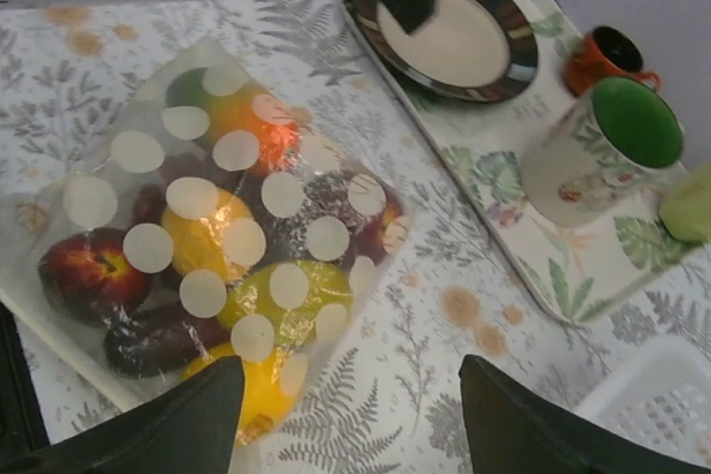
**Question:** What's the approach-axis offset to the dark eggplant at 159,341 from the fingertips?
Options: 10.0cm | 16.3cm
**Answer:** 10.0cm

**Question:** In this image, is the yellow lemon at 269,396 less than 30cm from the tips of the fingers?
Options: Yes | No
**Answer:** Yes

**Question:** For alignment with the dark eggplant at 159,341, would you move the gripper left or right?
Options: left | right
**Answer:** left

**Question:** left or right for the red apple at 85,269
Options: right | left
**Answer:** left

